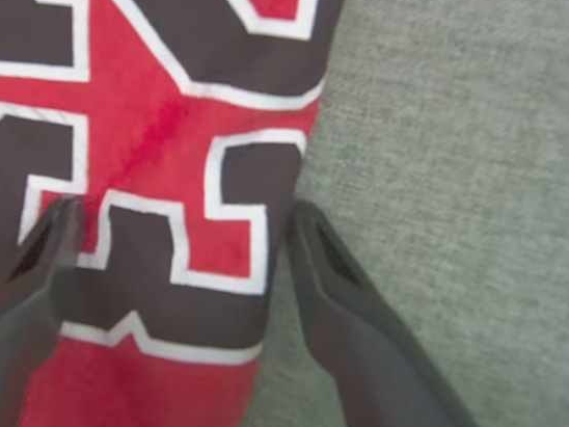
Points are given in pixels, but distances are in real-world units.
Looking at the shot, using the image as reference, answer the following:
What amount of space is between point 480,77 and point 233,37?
0.043 meters

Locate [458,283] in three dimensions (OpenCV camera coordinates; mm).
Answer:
(31, 12, 103)

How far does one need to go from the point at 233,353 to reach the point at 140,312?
0.064 feet

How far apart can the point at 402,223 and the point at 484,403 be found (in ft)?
0.122

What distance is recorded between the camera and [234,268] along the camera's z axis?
97mm

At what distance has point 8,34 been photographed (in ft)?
0.288

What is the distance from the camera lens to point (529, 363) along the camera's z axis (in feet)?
0.347

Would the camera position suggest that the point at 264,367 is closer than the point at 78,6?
No

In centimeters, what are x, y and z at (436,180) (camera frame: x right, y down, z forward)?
(2.6, -0.6, 9.9)

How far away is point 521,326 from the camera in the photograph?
0.104 m

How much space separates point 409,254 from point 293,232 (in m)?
0.021

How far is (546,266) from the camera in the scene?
10.2 centimetres

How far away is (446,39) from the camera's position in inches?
3.70

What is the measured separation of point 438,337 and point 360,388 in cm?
3.3

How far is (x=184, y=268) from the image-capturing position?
0.096 m

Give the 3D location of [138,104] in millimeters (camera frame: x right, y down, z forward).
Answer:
(-27, -21, 92)

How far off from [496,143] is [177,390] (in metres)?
0.076

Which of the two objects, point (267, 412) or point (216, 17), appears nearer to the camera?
point (216, 17)

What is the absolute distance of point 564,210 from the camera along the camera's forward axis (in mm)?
99

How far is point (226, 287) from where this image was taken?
97 mm
